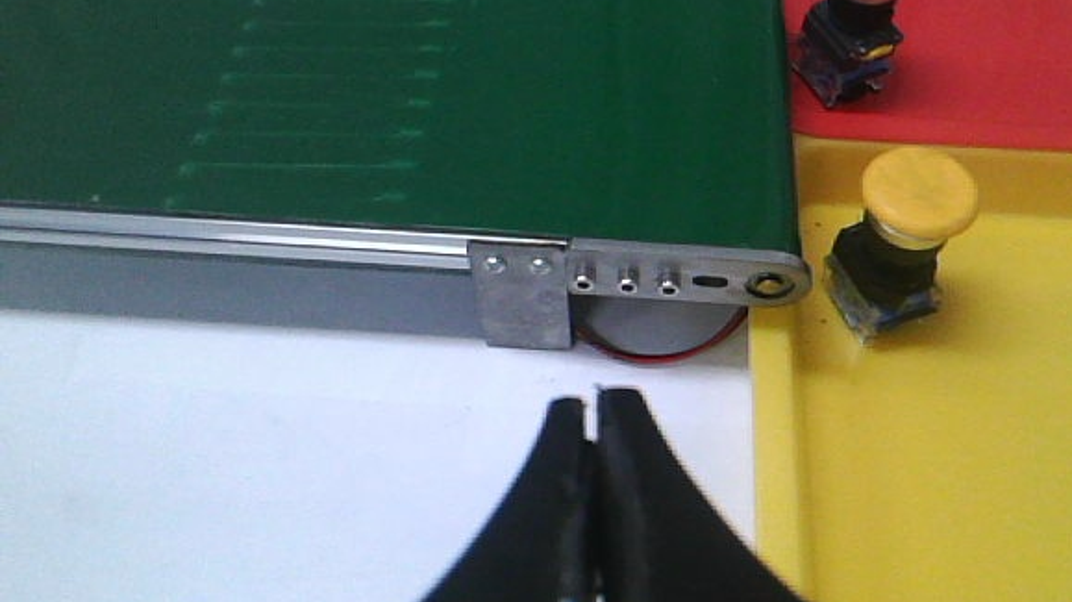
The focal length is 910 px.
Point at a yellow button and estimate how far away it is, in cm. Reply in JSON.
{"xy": [919, 191], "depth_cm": 30.5}
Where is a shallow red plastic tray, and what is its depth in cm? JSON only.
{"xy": [1043, 13], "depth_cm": 46.2}
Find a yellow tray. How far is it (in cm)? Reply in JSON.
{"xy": [972, 473], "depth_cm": 32.6}
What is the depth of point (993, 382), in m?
0.346
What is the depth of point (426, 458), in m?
0.332
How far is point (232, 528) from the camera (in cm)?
31.8
